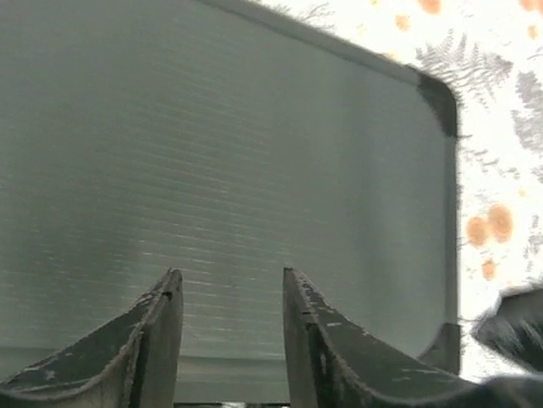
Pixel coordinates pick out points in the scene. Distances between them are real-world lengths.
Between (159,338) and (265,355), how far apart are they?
5.64 inches

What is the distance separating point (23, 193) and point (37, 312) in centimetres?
4.7

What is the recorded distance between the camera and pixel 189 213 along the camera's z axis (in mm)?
226

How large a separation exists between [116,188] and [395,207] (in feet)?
0.54

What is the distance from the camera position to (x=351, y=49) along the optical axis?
0.30 metres

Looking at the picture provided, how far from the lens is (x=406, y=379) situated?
7.1 cm

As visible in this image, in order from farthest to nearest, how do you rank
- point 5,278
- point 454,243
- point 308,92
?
point 454,243 > point 308,92 > point 5,278

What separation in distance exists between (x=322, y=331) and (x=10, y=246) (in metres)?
0.14

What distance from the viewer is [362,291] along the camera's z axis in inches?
10.71

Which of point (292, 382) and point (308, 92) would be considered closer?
point (292, 382)

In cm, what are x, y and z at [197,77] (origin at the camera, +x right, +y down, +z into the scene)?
(-3.6, -6.2, 24.1)

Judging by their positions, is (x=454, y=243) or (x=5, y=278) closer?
(x=5, y=278)

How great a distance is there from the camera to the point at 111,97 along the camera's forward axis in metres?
0.22

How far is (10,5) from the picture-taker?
200 millimetres

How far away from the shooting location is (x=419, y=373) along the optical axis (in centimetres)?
7.5

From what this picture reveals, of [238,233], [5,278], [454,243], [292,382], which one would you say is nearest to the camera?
[292,382]

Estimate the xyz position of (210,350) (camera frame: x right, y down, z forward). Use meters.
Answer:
(-0.028, 0.066, 0.219)

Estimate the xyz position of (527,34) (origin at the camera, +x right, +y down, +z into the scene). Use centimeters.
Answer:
(29.8, -19.8, 60.0)

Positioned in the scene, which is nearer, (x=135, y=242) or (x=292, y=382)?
(x=292, y=382)

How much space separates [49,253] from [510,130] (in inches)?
20.01

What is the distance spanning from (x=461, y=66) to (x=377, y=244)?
1.050ft

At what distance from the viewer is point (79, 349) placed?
0.279 ft

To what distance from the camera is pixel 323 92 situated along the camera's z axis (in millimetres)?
282
